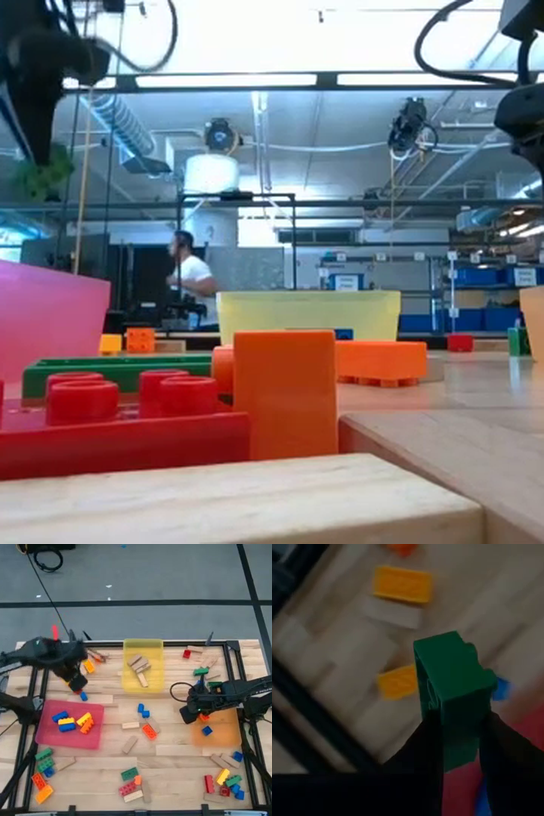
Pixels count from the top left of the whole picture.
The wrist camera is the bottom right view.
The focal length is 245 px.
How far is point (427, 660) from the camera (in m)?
0.096
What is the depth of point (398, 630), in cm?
30.3
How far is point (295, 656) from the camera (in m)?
0.329
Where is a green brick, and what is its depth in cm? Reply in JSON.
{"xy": [453, 696], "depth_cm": 8.5}
